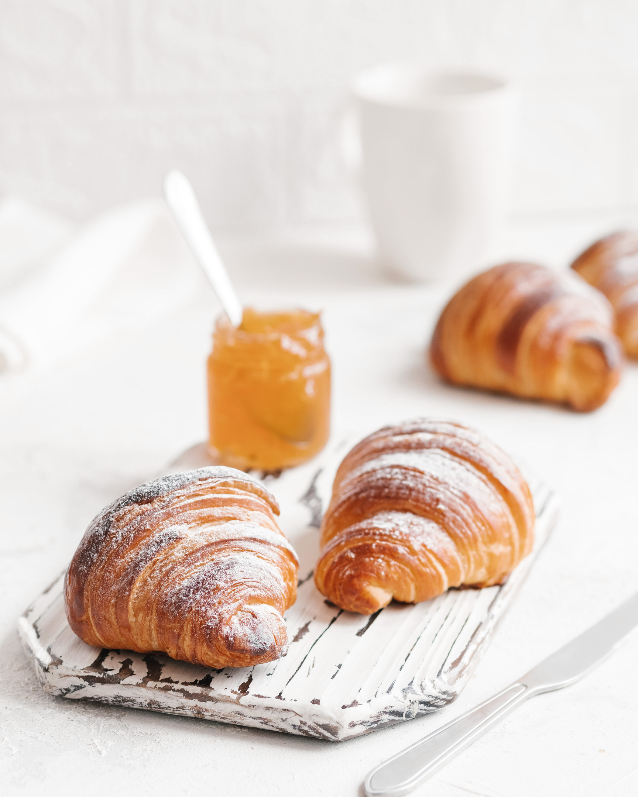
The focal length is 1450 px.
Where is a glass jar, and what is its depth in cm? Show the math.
Pixel: (268, 390)
Edges: (260, 469), (276, 312)
Size in pixels = sqrt((276 - 260)**2 + (469 - 312)**2) = 158 px
Physical size ~ 7.6 cm
Distance from the camera = focal length * physical size / size in pixels = 1450 * 7.6 / 158 = 69.7 cm
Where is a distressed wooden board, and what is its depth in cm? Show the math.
Pixel: (321, 643)
Edges: (38, 675), (501, 615)
Size in pixels = sqrt((501 - 38)**2 + (675 - 615)**2) = 467 px
Physical size ~ 18.1 cm
Distance from the camera = focal length * physical size / size in pixels = 1450 * 18.1 / 467 = 56.2 cm
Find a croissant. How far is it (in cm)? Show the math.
Pixel: (186, 572)
Edges: (65, 583), (297, 563)
Size in pixels = sqrt((297 - 65)**2 + (583 - 563)**2) = 233 px
Physical size ~ 9.0 cm
Distance from the camera = focal length * physical size / size in pixels = 1450 * 9.0 / 233 = 56.0 cm
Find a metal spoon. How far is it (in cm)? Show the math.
Pixel: (201, 241)
Edges: (167, 172), (239, 324)
Size in pixels = sqrt((239 - 167)**2 + (324 - 172)**2) = 168 px
Physical size ~ 7.9 cm
Distance from the camera = focal length * physical size / size in pixels = 1450 * 7.9 / 168 = 68.2 cm
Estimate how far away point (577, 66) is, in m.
1.055
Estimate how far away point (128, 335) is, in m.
0.871
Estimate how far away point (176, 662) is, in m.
0.566
